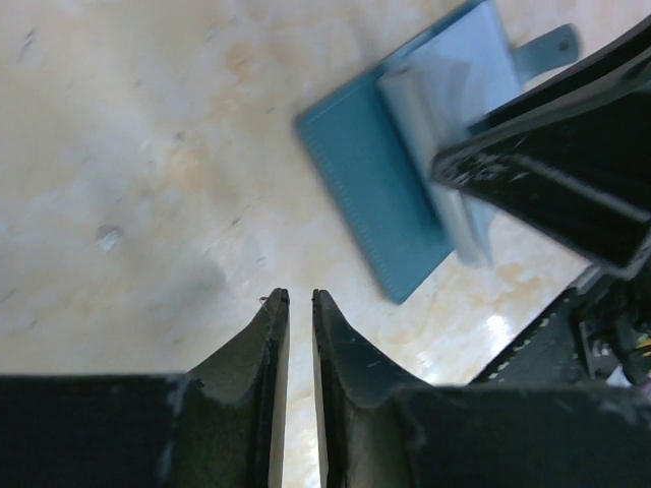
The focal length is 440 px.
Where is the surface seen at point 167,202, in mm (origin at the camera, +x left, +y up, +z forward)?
(58, 15, 158)

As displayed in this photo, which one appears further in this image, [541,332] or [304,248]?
[541,332]

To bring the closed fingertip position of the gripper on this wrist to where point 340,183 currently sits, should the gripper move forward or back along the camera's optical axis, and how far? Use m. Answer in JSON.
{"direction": "forward", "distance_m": 0.053}

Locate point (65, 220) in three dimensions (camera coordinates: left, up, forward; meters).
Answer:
(0.086, 0.008, 0.139)

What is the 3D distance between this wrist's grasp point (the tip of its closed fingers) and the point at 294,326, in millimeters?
49

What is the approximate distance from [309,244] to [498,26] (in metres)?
0.179

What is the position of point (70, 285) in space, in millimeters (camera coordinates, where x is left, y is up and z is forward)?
(85, -14, 141)

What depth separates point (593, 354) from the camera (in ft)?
1.107

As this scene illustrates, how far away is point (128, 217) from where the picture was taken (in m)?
0.151

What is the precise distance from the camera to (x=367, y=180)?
0.689ft

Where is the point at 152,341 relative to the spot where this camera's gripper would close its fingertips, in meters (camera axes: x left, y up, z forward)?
(0.055, -0.016, 0.009)

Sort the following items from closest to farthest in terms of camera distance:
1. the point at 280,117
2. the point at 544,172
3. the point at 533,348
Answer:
1. the point at 544,172
2. the point at 280,117
3. the point at 533,348

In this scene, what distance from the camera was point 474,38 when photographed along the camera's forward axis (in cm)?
24.4

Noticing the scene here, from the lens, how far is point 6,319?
131 mm

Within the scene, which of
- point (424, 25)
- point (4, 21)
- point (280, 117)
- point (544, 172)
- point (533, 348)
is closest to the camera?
point (4, 21)

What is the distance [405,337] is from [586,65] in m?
0.145

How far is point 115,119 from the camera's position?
147 mm

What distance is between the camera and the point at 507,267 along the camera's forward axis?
286mm

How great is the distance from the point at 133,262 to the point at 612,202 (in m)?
0.165

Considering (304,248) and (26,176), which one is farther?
(304,248)

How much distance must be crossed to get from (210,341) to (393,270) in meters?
0.099

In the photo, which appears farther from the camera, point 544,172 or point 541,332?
point 541,332

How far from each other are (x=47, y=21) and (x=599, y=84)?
173 millimetres

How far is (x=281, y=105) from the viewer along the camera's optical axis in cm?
18.5

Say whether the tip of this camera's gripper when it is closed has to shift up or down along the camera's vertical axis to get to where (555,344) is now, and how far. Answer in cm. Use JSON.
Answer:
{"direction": "down", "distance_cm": 5.2}

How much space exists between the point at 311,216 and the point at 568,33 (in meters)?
0.196

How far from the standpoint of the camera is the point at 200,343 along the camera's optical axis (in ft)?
0.554
